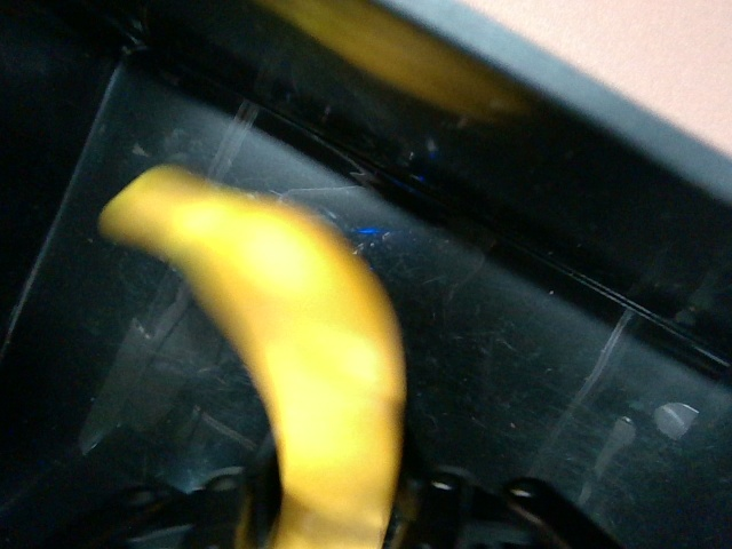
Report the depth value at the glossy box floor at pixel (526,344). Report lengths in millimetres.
153 mm
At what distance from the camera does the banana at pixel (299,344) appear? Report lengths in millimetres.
121 mm
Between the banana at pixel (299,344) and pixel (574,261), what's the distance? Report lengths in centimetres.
8.6 cm
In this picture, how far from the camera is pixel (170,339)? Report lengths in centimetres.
15.7 cm
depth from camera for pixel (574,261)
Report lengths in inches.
5.3 in
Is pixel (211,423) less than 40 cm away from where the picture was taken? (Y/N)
Y
